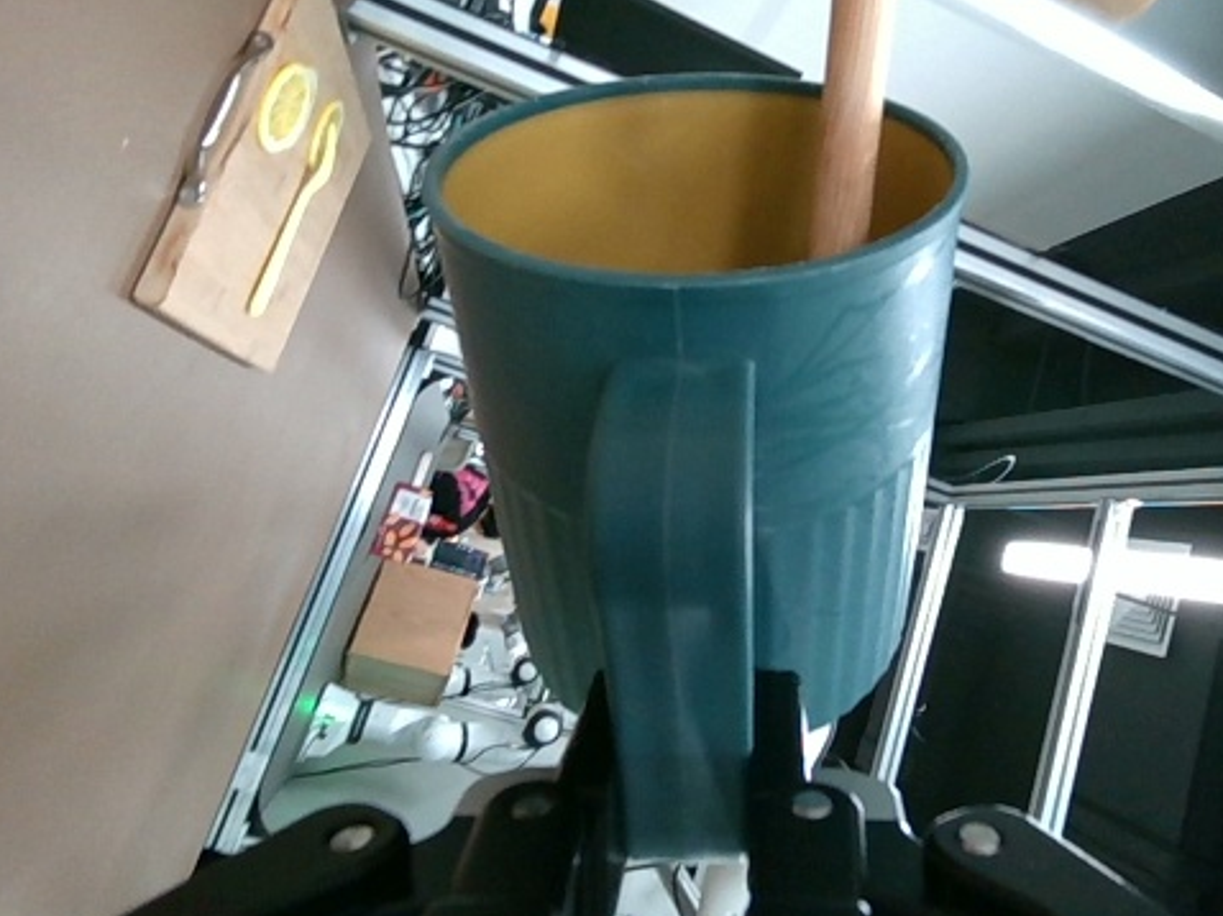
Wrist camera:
I'm curious how wide the handle at column 674, row 420 is. In millimetres, please.
Answer: 16 millimetres.
